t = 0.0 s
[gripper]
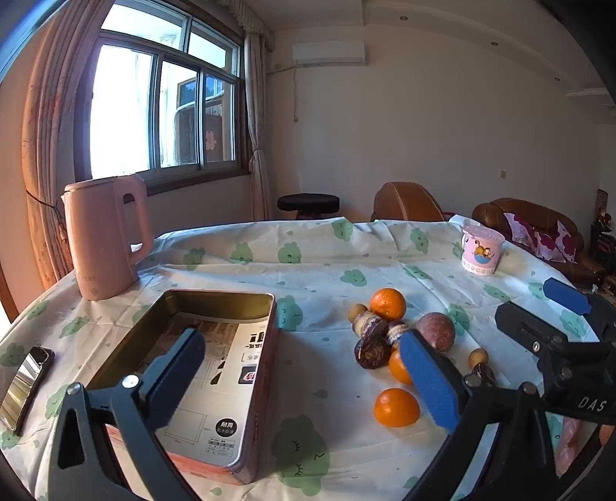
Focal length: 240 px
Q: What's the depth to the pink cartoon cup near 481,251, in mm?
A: 369
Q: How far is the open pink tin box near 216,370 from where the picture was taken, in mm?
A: 210
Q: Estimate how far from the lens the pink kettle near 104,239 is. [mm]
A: 301
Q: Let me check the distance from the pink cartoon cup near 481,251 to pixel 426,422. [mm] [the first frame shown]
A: 374
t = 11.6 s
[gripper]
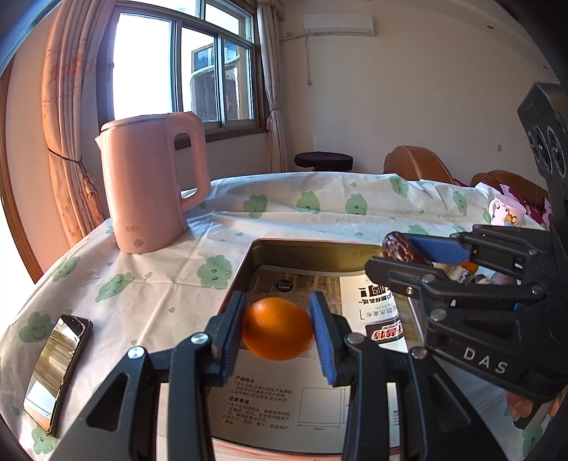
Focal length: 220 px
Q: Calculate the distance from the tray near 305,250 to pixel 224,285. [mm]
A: 99
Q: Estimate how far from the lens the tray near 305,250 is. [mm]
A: 235
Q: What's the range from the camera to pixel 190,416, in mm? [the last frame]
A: 40
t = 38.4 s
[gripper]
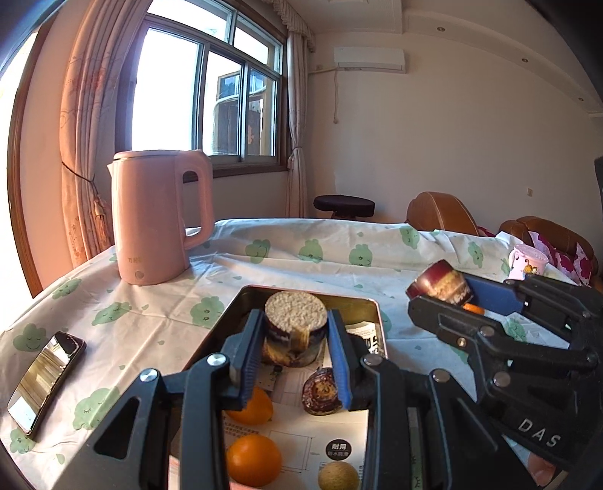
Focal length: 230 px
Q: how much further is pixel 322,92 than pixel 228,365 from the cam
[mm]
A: 2040
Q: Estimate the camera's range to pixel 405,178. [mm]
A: 2162
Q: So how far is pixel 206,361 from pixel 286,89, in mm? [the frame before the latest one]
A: 2736
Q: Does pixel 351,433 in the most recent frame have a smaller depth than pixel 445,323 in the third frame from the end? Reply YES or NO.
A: YES
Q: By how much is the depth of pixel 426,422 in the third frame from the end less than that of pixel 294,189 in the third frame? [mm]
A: 2156
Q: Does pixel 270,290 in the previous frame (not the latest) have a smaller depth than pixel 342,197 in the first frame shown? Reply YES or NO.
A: YES
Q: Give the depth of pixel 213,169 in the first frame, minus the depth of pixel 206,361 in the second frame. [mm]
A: 1698
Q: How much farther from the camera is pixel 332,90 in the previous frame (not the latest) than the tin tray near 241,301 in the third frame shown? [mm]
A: 1689
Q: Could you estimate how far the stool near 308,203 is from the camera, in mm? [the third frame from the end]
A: 2042
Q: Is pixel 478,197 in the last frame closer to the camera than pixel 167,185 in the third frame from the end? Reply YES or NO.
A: NO
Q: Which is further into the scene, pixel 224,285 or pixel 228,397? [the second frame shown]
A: pixel 224,285
